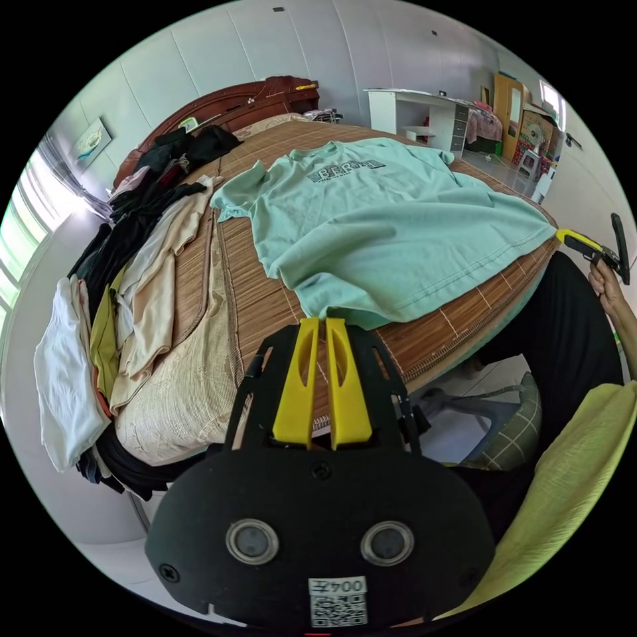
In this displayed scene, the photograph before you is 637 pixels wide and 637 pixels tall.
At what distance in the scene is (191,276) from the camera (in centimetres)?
29.3

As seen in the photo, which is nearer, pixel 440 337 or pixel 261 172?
pixel 440 337

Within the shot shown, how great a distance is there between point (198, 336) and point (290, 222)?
0.230m

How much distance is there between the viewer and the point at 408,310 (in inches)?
6.59

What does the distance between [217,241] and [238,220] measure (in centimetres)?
6.6

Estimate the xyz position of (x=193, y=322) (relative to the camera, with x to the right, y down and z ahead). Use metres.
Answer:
(-0.182, -0.003, 0.231)

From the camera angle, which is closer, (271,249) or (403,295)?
(403,295)

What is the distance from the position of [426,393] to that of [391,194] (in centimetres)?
65.5

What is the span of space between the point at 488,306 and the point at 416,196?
0.245 meters

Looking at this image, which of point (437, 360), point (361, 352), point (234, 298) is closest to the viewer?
point (361, 352)

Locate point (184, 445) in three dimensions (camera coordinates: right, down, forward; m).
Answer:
(-0.164, 0.144, 0.159)

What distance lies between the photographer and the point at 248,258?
10.80 inches

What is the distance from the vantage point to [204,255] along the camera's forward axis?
0.311 metres

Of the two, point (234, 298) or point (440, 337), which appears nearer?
point (440, 337)

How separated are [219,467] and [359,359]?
7.5cm

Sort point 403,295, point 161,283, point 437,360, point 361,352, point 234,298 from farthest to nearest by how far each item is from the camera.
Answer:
point 161,283, point 234,298, point 403,295, point 437,360, point 361,352

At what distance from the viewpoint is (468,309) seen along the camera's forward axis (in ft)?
0.498

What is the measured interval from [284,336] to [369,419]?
6.3 cm

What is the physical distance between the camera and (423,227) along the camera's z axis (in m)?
0.199

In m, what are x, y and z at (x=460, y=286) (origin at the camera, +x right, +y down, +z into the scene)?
(0.151, -0.041, 0.168)

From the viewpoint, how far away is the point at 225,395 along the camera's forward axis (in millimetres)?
157

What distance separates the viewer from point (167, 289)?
285mm

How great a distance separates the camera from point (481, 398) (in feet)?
0.964
